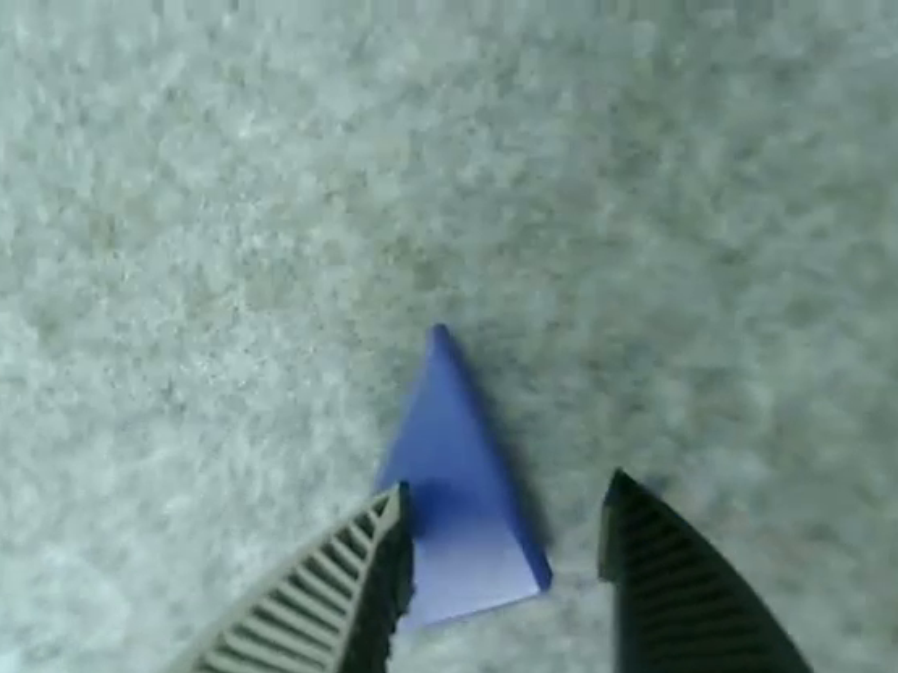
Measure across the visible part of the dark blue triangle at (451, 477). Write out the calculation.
True size ≈ 4.3 cm
Endpoints: (425, 363), (482, 610)
Size in the image = sqrt((482 - 425)^2 + (610 - 363)^2) = 253 px
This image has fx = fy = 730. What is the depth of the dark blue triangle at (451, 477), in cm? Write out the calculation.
Depth = focal length * true size / size in the image = 730 * 4.3 / 253 = 12.4 cm
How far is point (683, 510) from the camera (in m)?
0.125
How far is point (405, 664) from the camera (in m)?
0.137
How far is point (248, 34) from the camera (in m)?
0.119
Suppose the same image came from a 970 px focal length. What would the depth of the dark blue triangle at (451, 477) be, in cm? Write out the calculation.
Depth = focal length * true size / size in the image = 970 * 4.3 / 253 = 16.5 cm
